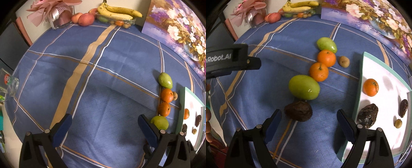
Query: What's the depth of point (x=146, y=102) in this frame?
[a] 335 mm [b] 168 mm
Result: [b] 168 mm
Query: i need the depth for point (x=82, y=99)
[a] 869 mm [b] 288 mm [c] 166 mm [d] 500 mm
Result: [c] 166 mm
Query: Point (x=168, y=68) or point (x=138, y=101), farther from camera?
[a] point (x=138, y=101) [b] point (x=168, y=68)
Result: [b] point (x=168, y=68)
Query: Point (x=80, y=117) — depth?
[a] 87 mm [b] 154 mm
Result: [b] 154 mm
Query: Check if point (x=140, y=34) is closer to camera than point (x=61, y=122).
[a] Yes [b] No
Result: [b] No
